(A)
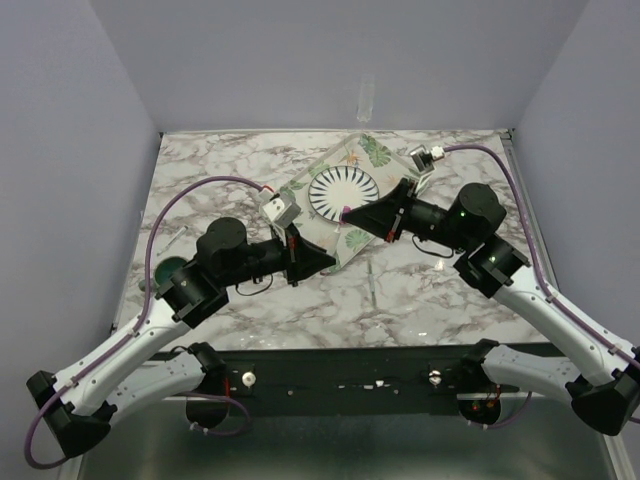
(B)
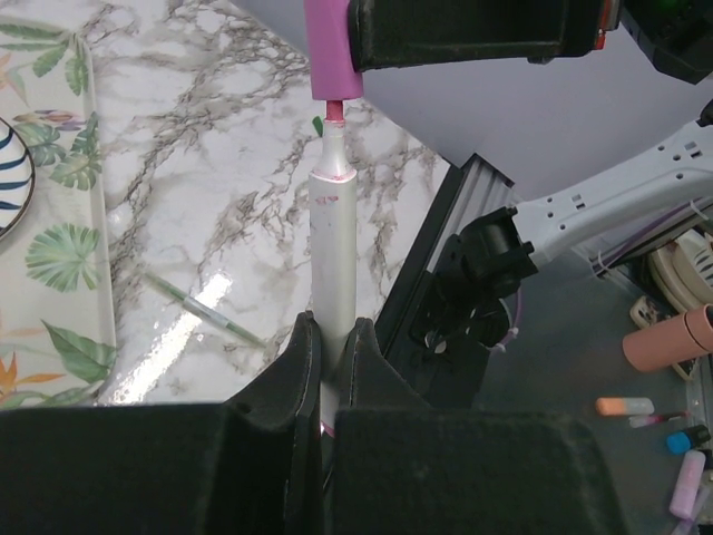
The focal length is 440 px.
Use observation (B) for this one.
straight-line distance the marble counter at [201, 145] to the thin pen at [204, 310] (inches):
9
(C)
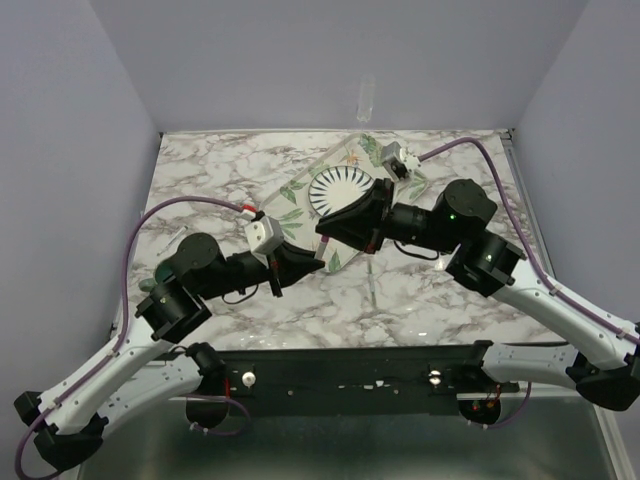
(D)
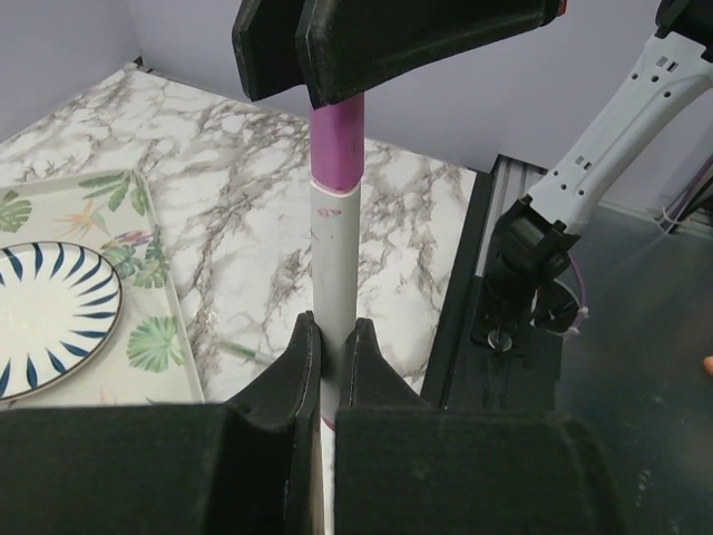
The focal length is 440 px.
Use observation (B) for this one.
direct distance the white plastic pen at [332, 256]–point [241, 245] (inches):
16
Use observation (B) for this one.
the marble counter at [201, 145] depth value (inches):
21
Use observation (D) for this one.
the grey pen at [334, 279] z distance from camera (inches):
5
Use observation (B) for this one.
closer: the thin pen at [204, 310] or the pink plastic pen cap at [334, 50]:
pink plastic pen cap
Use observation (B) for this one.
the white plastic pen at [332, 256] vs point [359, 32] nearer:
point [359, 32]
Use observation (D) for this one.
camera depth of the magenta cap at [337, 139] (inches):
4
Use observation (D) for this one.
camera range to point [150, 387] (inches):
18
